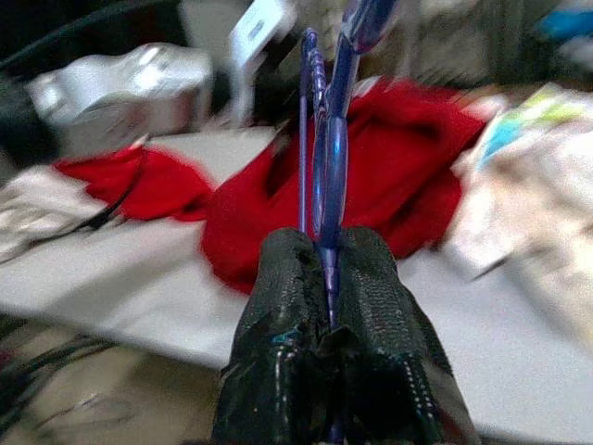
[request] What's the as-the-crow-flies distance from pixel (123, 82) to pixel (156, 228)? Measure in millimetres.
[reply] 272
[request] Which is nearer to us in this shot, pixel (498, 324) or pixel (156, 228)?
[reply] pixel (498, 324)
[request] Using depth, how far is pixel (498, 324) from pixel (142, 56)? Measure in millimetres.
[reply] 315
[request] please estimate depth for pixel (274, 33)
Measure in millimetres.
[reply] 260
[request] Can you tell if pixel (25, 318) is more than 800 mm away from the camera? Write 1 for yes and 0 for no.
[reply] 0
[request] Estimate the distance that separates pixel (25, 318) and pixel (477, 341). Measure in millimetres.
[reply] 417
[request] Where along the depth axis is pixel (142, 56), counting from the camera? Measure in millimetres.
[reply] 275
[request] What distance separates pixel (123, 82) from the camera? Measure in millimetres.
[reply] 263
